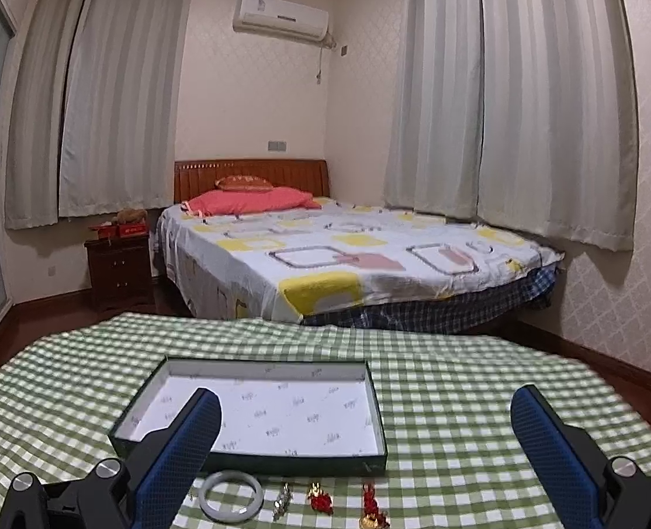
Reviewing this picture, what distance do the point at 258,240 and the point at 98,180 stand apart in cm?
170.4

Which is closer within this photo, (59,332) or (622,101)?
(622,101)

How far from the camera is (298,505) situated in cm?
30.2

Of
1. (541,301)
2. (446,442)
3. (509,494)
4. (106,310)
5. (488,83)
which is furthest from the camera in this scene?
(106,310)

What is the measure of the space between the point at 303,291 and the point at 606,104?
5.055 ft

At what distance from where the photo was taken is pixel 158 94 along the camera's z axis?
7.330 feet

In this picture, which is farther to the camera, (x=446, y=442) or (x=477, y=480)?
(x=446, y=442)

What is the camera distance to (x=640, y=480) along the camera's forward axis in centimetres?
4.7

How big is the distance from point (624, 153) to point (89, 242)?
9.761 feet

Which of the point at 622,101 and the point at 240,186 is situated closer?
the point at 622,101

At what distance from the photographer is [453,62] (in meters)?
1.829

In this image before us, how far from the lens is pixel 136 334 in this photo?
68.2 cm

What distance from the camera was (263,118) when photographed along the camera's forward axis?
2880mm

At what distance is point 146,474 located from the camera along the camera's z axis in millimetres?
69

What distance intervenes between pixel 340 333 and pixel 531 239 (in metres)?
1.358

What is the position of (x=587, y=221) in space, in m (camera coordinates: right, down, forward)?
(1.199, -0.225, 1.326)

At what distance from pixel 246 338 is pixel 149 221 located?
219.1 centimetres

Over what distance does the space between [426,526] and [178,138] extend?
2.875m

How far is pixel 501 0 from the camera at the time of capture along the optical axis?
1.454m

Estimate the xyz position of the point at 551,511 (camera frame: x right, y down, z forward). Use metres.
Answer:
(0.231, 0.257, 0.251)

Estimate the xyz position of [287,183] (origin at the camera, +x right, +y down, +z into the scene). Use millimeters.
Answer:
(-338, -704, 3049)

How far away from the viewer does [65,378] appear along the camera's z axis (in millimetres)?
496

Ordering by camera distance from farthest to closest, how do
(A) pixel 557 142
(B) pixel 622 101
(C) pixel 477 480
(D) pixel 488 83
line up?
1. (D) pixel 488 83
2. (A) pixel 557 142
3. (B) pixel 622 101
4. (C) pixel 477 480
